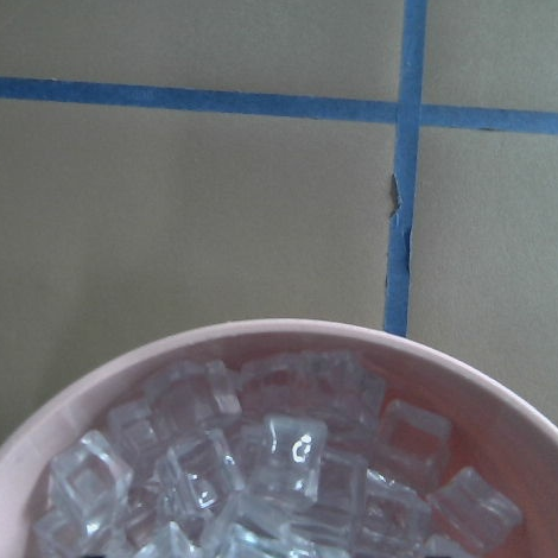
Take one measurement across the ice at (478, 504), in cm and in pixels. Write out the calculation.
Actual size ~ 2.1 cm
Endpoints: (450, 534), (494, 489)
Apparent size = sqrt((494 - 450)**2 + (534 - 489)**2) = 63 px
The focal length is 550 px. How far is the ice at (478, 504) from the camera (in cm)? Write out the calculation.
Depth = focal length * actual size / apparent size = 550 * 2.1 / 63 = 18.3 cm
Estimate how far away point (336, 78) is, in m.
0.251
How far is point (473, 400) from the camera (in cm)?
15.4
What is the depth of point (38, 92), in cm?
25.7
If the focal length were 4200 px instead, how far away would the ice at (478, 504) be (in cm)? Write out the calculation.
Depth = focal length * actual size / apparent size = 4200 * 2.1 / 63 = 140.0 cm
